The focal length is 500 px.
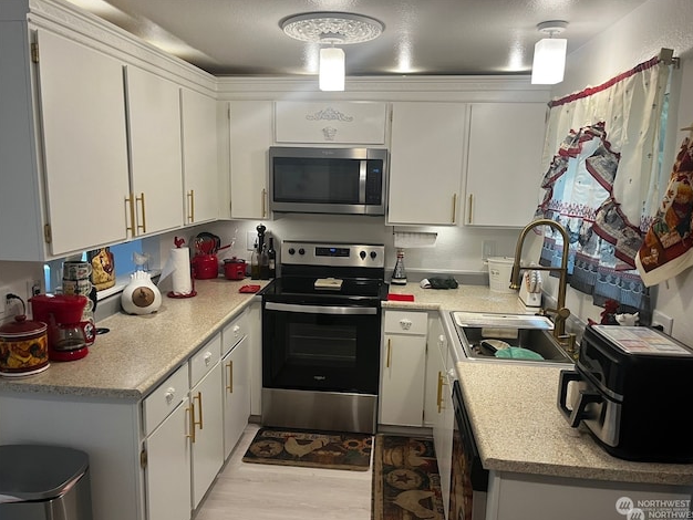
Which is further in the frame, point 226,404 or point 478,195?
point 478,195

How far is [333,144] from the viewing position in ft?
10.4

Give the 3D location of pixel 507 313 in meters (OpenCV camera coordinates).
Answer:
(0.88, 0.29, 2.72)

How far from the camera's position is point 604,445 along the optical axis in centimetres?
136

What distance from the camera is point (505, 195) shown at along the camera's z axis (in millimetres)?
3129

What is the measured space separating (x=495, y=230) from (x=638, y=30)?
1.64 m

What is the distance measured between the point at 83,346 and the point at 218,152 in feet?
5.66

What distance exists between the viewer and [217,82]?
3.17m

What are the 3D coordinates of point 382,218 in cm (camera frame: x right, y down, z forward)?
(25, -29, 348)

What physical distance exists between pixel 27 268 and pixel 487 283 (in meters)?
2.70

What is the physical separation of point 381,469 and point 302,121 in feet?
7.01

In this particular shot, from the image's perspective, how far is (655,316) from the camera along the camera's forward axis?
1.76m

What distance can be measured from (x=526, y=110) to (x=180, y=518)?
2842mm

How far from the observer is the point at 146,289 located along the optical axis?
8.19 feet

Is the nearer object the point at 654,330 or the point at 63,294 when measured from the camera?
the point at 654,330

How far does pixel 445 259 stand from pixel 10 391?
2615 mm

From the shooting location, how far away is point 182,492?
2122 millimetres

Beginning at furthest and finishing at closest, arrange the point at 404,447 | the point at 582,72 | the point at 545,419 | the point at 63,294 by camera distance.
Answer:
1. the point at 404,447
2. the point at 582,72
3. the point at 63,294
4. the point at 545,419

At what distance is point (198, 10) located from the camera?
2056 millimetres

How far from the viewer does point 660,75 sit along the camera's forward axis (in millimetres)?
1711

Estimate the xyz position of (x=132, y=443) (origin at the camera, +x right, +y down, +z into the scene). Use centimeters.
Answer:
(-74, 63, 173)

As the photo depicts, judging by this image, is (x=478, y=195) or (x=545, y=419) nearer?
(x=545, y=419)

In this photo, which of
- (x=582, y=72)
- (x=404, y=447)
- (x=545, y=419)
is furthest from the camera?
(x=404, y=447)
